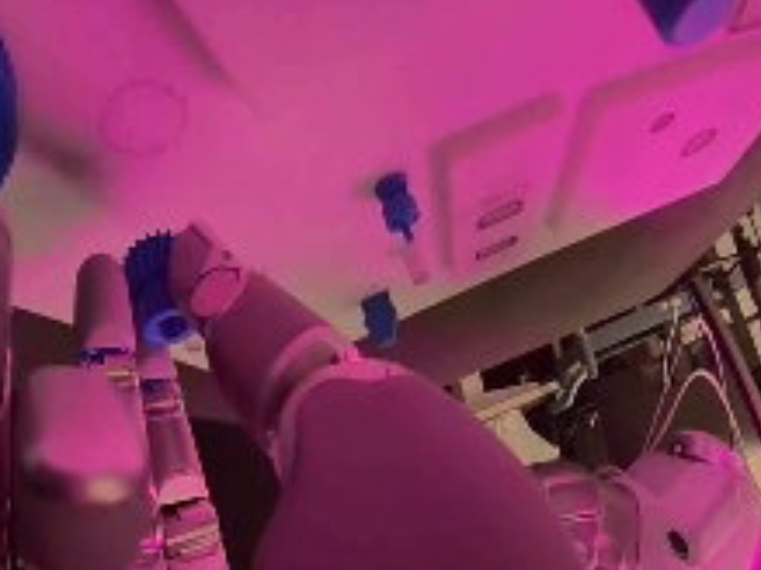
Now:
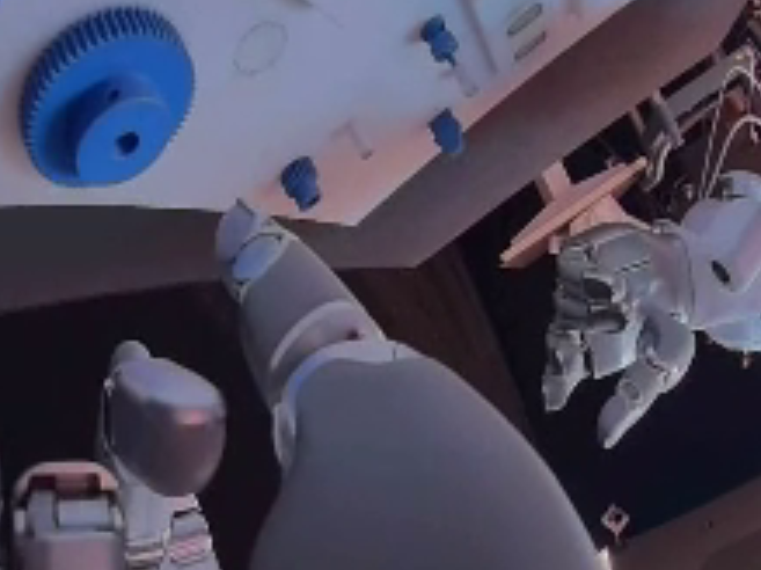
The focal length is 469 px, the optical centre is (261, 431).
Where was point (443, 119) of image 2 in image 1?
[378, 301]
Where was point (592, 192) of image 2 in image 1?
[499, 404]
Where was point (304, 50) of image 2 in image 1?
[210, 148]
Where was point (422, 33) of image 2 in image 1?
[377, 186]
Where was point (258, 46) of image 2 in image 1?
[140, 117]
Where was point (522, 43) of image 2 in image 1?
[490, 241]
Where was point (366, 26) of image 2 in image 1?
[306, 147]
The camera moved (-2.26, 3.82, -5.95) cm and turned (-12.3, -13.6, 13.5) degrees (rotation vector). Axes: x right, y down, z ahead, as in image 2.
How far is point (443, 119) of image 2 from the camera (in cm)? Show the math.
Same point in image 1: (378, 301)
Lens distortion: too large to triangulate
Estimated depth ≈ 28.4 cm
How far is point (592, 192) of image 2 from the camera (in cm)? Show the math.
Same point in image 1: (499, 404)
Lens distortion: too large to triangulate
Estimated depth ≈ 126.9 cm
